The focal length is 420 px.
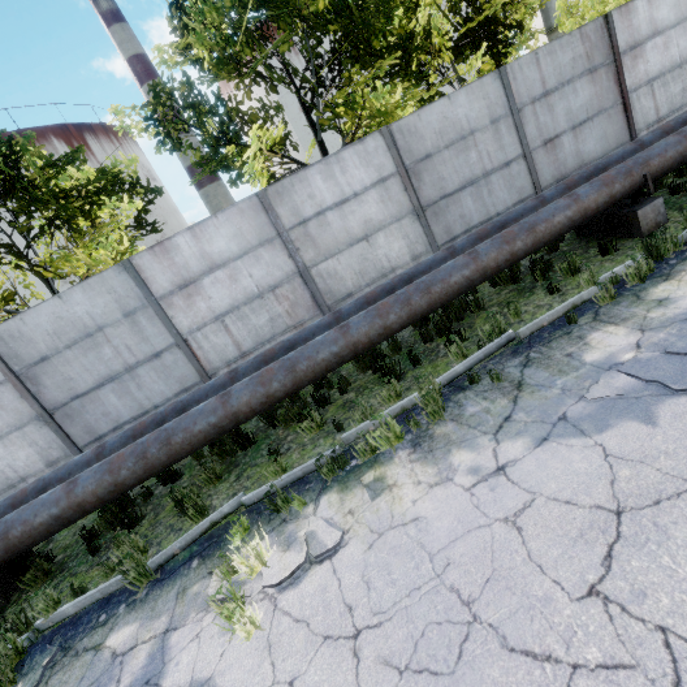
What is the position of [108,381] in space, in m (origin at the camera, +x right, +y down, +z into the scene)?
(-4.70, 0.75, 8.60)

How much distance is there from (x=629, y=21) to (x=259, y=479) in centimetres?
1257

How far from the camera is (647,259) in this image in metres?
5.86

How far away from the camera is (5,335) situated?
7.99m

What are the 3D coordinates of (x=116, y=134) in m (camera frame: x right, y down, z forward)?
(-41.70, -38.59, 76.28)

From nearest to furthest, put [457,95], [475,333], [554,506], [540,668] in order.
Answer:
[540,668] → [554,506] → [475,333] → [457,95]

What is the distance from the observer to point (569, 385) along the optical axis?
4768mm

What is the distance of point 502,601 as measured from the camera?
316 cm

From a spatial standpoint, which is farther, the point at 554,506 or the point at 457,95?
the point at 457,95

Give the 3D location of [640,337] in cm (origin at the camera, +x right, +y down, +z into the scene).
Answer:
(357, -8, 487)

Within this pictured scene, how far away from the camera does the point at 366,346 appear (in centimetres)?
640

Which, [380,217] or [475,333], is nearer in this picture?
[475,333]

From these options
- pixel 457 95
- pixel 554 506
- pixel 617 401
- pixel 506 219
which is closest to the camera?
pixel 554 506

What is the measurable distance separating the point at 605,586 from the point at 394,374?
13.7 ft

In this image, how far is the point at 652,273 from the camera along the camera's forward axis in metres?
5.91

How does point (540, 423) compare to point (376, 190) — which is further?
point (376, 190)

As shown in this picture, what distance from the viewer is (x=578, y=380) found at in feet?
15.6

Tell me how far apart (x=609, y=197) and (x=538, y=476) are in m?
5.25

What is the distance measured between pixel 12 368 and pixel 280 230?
5705 millimetres

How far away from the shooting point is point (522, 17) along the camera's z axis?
11167 mm

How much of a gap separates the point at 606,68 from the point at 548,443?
31.8 feet

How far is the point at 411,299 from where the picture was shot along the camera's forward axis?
6369 mm

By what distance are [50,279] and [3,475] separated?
6.27m
